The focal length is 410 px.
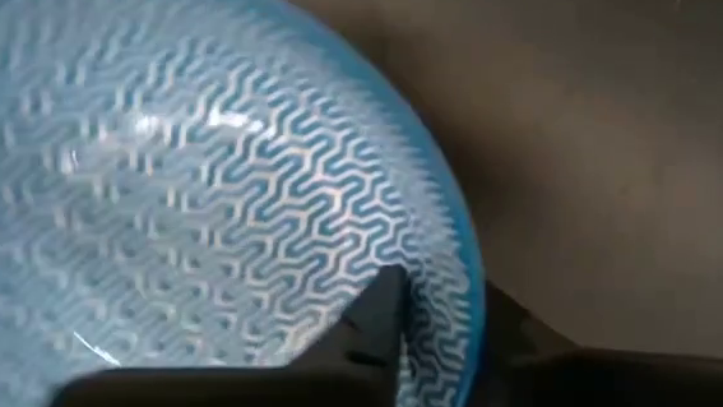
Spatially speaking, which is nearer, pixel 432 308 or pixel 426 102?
pixel 432 308

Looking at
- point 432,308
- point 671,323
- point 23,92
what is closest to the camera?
point 432,308

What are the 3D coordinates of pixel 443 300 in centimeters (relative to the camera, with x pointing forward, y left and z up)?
(8.7, -1.7, -2.1)

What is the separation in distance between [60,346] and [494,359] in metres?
0.147

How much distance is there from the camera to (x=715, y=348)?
0.145 meters

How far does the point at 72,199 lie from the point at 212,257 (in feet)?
0.151

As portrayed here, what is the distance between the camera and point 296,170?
0.123m

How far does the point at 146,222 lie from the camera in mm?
130

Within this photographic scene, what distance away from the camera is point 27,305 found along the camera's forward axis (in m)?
0.138

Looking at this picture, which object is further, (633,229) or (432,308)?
(633,229)

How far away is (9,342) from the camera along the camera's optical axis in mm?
137

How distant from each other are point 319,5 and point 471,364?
0.102 metres

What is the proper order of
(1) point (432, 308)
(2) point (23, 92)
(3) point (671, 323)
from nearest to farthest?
(1) point (432, 308)
(2) point (23, 92)
(3) point (671, 323)

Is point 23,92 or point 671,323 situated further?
point 671,323

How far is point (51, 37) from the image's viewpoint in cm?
11.1

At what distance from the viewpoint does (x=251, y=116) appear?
122 millimetres

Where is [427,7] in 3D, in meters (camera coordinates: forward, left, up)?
(0.120, -0.019, 0.057)

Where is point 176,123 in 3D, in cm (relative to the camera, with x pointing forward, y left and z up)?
(12.3, 5.4, 2.4)

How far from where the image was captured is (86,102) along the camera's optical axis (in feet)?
0.388

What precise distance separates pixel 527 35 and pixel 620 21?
29mm

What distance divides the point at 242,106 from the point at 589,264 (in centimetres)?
12.4

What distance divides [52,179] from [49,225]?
0.053 ft

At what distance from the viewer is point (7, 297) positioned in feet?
0.442
